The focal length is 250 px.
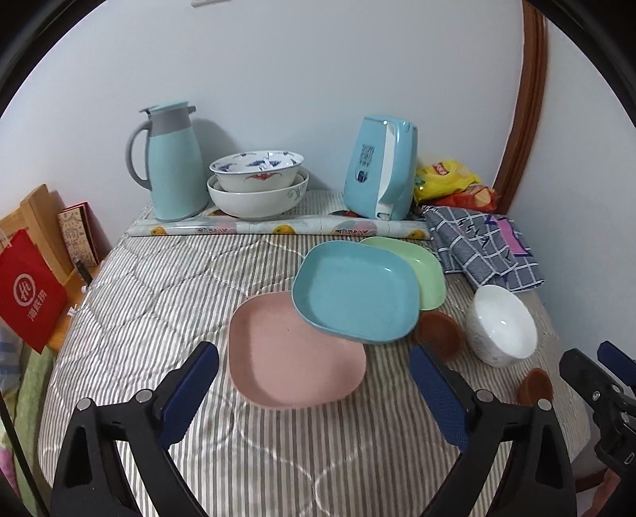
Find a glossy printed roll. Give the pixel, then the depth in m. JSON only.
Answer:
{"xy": [278, 230], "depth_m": 0.411}

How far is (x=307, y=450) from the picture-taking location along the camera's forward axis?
7.66 inches

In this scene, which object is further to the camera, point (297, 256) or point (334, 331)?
point (297, 256)

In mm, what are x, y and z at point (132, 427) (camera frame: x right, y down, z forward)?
(-54, 45, 47)

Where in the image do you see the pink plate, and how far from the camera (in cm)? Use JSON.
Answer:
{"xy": [294, 358], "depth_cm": 26.2}

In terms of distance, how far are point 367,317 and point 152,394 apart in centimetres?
23.4

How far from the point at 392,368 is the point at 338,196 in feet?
1.349

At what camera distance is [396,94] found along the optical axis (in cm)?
40.8

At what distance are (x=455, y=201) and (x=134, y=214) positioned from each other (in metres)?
0.841

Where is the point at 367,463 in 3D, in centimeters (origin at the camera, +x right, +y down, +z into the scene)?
(5.2, 18.3, 18.5)

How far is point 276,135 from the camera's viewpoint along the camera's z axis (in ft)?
1.540

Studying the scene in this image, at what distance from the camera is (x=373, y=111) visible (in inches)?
17.35

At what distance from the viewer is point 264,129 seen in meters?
0.458

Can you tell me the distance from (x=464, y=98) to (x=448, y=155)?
171 millimetres

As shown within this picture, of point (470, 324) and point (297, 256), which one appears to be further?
point (297, 256)

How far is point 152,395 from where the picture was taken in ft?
0.206

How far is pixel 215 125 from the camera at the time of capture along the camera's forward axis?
0.433 m

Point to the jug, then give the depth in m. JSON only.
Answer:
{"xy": [173, 167], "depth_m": 0.370}

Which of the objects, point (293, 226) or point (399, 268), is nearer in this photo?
point (399, 268)

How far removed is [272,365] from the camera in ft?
0.838

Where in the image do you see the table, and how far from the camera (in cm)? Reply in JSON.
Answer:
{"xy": [167, 302], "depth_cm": 30.6}
